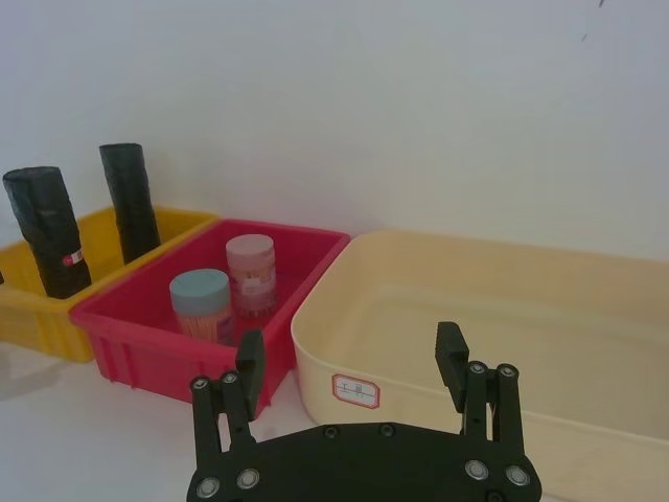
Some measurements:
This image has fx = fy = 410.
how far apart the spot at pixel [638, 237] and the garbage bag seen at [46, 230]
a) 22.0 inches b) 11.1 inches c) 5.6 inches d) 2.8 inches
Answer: a
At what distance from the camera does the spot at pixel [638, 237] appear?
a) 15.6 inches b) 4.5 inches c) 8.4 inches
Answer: a
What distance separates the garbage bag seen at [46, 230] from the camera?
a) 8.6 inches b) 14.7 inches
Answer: b
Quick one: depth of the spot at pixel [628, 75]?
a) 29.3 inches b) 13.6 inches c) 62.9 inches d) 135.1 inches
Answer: b
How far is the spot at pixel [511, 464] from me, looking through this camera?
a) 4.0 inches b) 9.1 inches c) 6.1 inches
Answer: a
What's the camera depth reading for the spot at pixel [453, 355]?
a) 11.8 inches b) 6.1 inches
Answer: b
